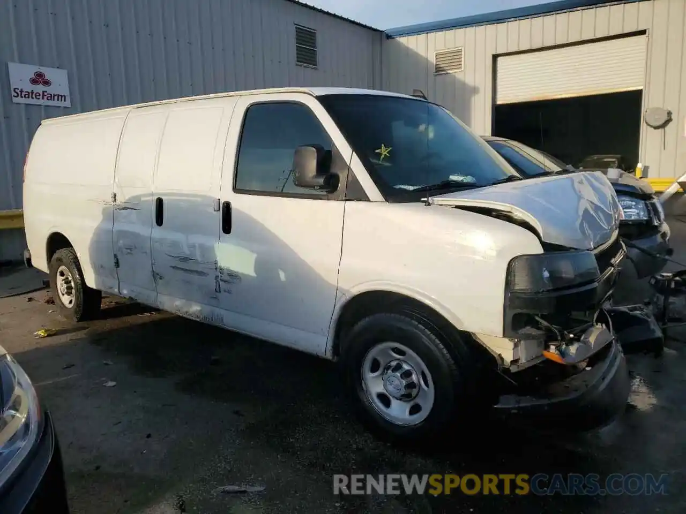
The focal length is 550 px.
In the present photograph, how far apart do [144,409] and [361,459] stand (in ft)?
5.57

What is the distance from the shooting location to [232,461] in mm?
3229

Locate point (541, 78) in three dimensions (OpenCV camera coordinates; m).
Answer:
(4.82, -4.32, 13.35)

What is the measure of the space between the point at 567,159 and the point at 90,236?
18.5 m

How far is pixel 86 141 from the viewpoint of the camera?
18.2ft

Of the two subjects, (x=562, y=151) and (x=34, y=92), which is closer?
(x=34, y=92)

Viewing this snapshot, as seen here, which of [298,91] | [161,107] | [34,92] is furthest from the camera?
[34,92]

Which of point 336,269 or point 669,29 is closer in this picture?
point 336,269

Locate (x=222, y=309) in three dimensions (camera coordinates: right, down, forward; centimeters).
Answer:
(-93, 40, 423)

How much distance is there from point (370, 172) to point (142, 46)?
8.64 m

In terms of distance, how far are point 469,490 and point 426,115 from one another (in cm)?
256

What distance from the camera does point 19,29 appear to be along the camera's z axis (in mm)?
8680

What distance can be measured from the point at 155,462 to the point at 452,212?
7.40 feet

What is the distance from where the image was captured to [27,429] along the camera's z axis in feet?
6.86

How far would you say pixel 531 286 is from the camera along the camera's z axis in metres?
2.73

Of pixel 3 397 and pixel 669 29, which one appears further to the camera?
pixel 669 29

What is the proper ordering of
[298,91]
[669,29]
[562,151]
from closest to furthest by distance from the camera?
1. [298,91]
2. [669,29]
3. [562,151]

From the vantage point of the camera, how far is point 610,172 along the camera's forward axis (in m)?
6.42

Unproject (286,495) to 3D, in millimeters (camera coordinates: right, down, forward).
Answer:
(-298, 1257, 2896)

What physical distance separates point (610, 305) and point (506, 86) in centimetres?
1095

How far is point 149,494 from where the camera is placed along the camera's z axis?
9.62 feet

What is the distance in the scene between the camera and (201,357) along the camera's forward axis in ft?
16.3

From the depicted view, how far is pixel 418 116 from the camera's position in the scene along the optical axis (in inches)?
158
